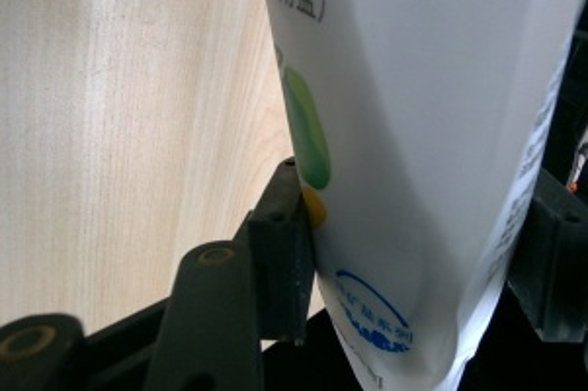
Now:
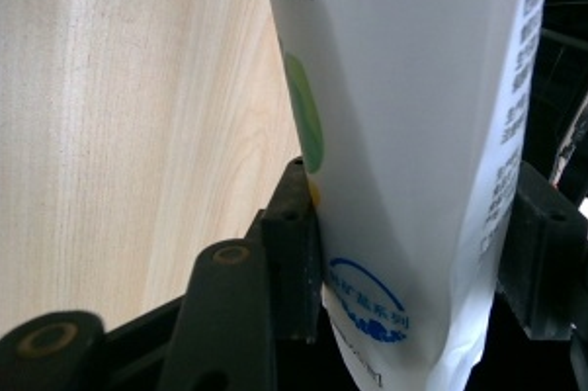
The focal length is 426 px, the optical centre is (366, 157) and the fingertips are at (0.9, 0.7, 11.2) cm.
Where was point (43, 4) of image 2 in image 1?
[65, 8]
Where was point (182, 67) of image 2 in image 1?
[201, 69]
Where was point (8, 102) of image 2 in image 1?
[32, 107]
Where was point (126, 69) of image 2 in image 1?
[145, 72]
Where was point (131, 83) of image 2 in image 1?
[151, 85]
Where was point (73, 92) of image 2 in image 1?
[94, 96]
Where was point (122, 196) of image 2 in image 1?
[143, 201]
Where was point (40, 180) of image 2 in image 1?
[63, 186]
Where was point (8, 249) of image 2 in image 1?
[34, 255]
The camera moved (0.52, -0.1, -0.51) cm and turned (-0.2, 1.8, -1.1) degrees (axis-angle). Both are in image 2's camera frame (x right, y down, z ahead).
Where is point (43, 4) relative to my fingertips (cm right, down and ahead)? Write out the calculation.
Same point in image 1: (65, 8)
Lens distortion: small
With the camera's turn undone = (65, 8) rotated by (0.2, -1.8, 1.1) degrees = (47, -3)
Disparity in y = -3 - 4 = -7 px, too small to triangulate
Estimated depth ~ 15.3 cm
Right of the camera = (x - centre x) * depth / focal length = (43 - 366) * 15.3 / 426 = -11.6 cm
Down from the camera = (y - centre y) * depth / focal length = (4 - 157) * 15.3 / 426 = -5.5 cm
From the fingertips = (right, down, depth) - fingertips = (-11.6, -5.5, 15.3) - (0.9, 0.7, 11.2) = (-12.5, -6.2, 4.1) cm
Is that point where the fingertips would close? no
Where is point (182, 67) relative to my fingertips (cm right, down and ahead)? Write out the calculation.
Same point in image 1: (201, 69)
Lens distortion: small
With the camera's turn undone = (201, 69) rotated by (0.2, -1.8, 1.1) degrees = (187, 63)
Disparity in x = 187 - 182 = 5 px, too small to triangulate
Estimated depth ~ 21.2 cm
Right of the camera = (x - centre x) * depth / focal length = (182 - 366) * 21.2 / 426 = -9.2 cm
Down from the camera = (y - centre y) * depth / focal length = (67 - 157) * 21.2 / 426 = -4.5 cm
From the fingertips = (right, down, depth) - fingertips = (-9.2, -4.5, 21.2) - (0.9, 0.7, 11.2) = (-10.1, -5.2, 10.0) cm
Is that point where the fingertips would close? no
